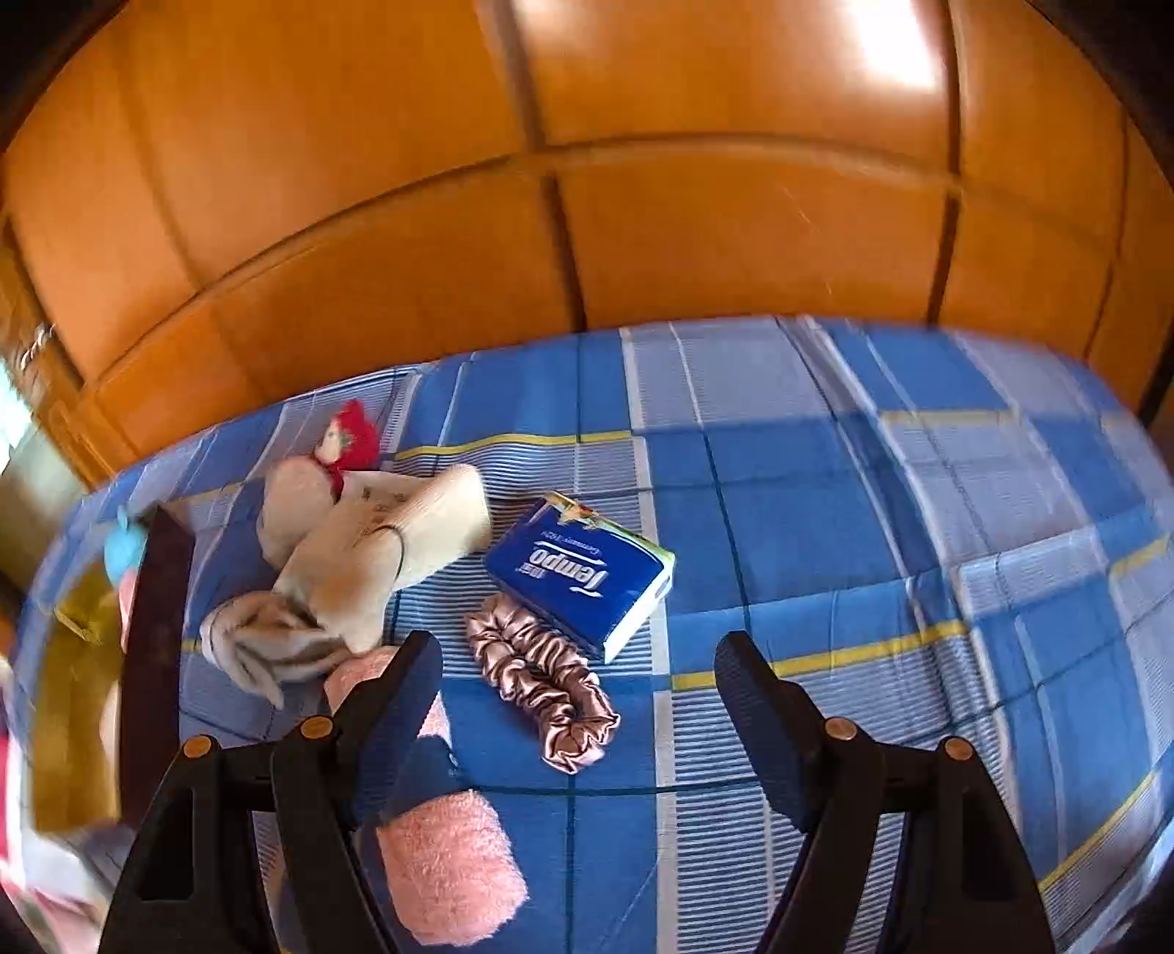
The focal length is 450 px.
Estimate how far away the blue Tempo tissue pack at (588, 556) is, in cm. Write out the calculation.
Physical size ≈ 5.4 cm
Edges: (543, 617), (614, 522)
Size in pixels = √((614 - 543)² + (617 - 522)²) = 119 px
Distance from the camera = focal length × physical size / size in pixels = 450 × 5.4 / 119 = 20.4 cm
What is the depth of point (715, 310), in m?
0.372
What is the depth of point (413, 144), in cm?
25.2
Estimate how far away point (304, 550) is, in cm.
21.8
